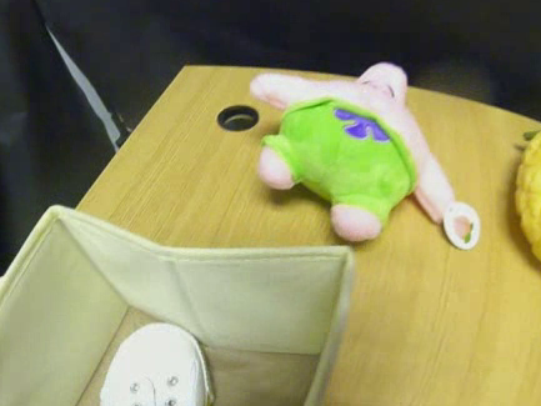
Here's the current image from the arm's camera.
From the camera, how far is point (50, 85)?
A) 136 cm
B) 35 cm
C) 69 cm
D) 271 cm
C)

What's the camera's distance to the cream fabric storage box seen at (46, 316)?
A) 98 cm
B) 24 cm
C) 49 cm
B)

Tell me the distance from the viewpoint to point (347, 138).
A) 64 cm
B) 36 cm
B)

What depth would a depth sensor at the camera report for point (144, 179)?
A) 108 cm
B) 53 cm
B)

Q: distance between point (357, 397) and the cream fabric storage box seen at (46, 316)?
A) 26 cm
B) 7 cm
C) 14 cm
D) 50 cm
A)

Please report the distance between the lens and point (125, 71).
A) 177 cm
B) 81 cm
B)

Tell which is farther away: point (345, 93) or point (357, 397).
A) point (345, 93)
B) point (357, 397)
A)

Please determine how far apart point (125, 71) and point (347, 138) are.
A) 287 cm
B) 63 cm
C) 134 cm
B)

